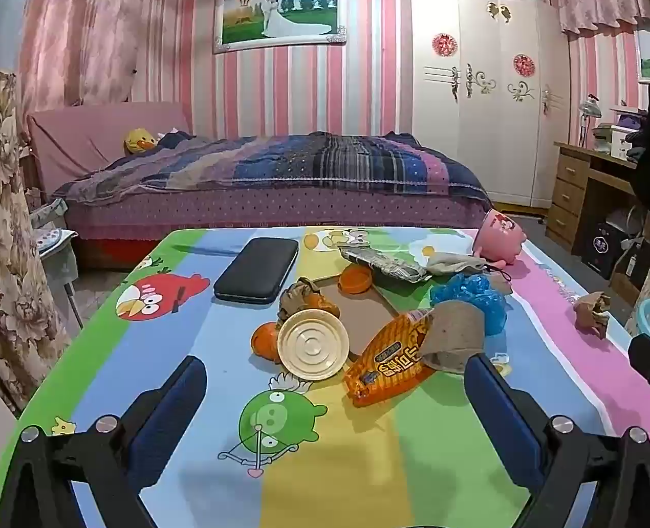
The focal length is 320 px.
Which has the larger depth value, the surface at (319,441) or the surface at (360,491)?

The surface at (319,441)

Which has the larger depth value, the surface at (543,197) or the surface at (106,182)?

The surface at (543,197)

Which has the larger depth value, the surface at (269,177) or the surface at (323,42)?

The surface at (323,42)

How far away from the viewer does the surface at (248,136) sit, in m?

About 2.96 metres

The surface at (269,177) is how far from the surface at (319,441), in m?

About 1.10 metres

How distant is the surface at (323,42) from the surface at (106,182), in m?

About 2.37 metres

